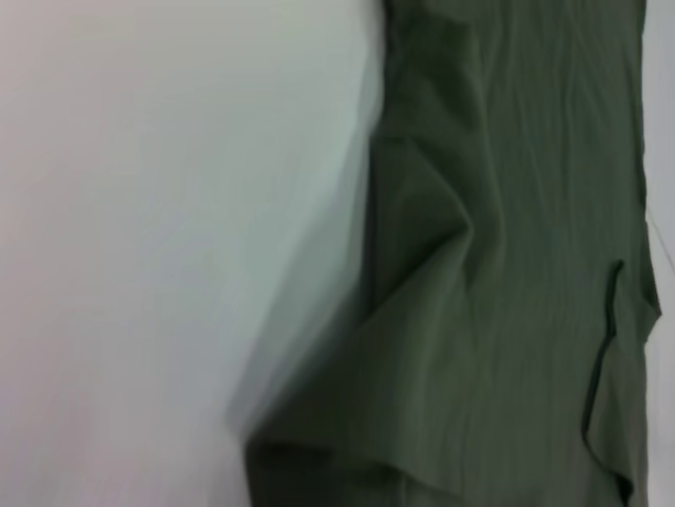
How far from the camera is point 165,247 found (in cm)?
16.0

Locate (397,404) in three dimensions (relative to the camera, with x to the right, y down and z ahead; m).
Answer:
(0.020, 0.045, 0.196)

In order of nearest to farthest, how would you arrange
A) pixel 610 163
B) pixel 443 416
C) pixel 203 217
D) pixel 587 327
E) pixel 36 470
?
pixel 36 470
pixel 203 217
pixel 443 416
pixel 587 327
pixel 610 163

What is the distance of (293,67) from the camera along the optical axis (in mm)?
209

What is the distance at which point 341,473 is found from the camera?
191mm

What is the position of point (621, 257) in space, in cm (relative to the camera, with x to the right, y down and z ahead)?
(25.5, -0.1, 56.8)

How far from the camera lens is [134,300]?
5.97 inches

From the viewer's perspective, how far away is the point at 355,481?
19.3cm

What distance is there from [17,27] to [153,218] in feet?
0.163

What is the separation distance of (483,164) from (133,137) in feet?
0.516

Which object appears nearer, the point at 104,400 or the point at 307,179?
the point at 104,400

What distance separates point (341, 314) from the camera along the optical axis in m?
0.221

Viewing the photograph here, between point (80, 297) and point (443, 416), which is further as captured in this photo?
point (443, 416)

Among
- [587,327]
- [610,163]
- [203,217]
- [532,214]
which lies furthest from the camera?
[610,163]

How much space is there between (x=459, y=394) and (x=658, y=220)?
605mm

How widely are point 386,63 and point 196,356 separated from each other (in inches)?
5.94

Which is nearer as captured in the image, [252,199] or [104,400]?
[104,400]

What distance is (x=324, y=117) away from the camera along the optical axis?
0.221 metres

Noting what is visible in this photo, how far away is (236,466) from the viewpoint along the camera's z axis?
0.175 meters

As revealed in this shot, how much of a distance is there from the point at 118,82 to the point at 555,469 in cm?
34.9

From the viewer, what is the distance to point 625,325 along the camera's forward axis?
1.777 feet

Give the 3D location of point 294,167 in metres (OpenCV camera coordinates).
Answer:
(-0.011, -0.029, 0.206)

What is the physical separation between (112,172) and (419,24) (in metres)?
0.155
